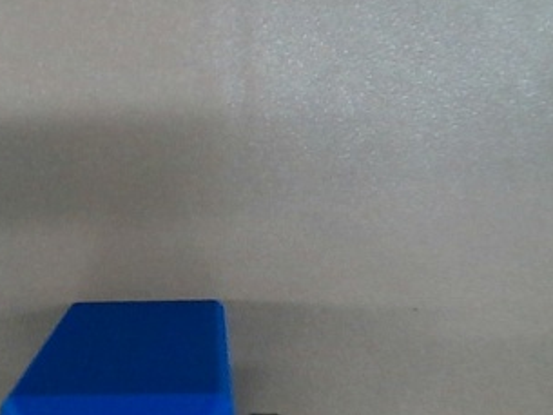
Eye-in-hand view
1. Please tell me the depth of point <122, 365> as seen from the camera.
5.9in
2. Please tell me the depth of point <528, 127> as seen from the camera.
8.1in
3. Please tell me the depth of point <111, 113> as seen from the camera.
7.7in
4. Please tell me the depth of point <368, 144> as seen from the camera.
8.0in
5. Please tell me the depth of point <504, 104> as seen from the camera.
8.0in
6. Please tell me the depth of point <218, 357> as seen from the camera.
6.2in
